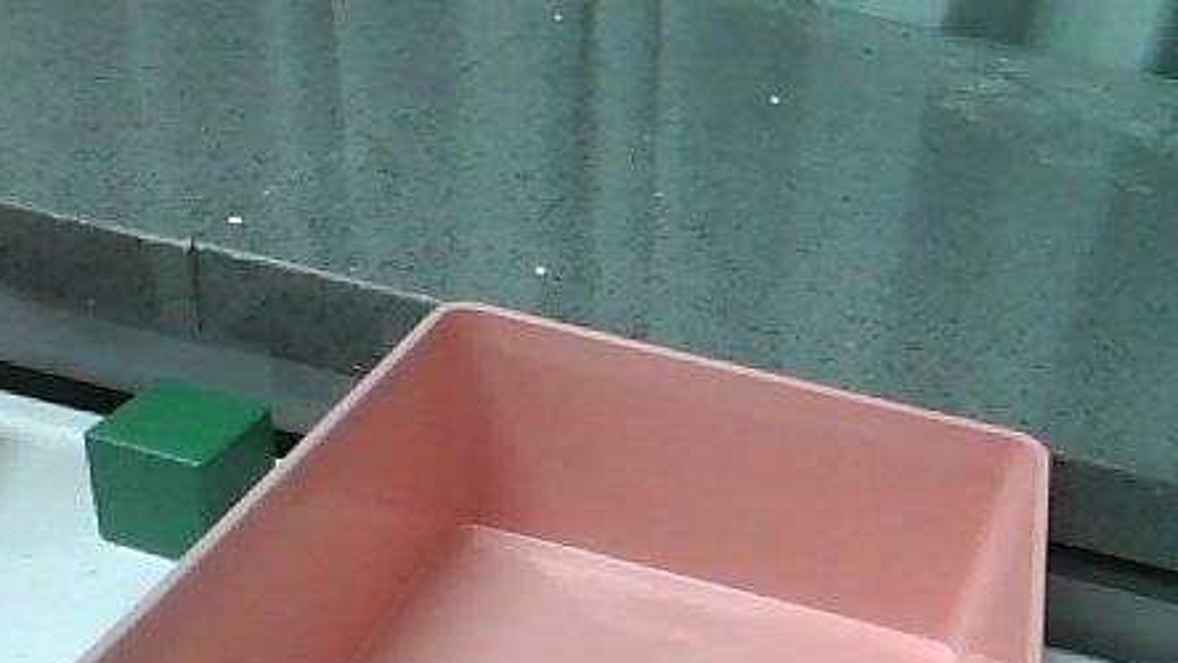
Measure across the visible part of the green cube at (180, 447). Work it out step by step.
Physical size ≈ 7.2 cm
Edge pixels: (100, 528), (233, 395)
Size in the image = sqrt((233 - 100)^2 + (528 - 395)^2) = 188 px
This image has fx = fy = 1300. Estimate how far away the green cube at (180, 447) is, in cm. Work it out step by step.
Distance from the camera = focal length * physical size / size in the image = 1300 * 7.2 / 188 = 49.8 cm
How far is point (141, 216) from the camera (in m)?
0.537
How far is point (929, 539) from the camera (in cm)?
51.9
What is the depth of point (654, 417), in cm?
51.3
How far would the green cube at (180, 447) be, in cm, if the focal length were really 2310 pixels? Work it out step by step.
Distance from the camera = focal length * physical size / size in the image = 2310 * 7.2 / 188 = 88.5 cm
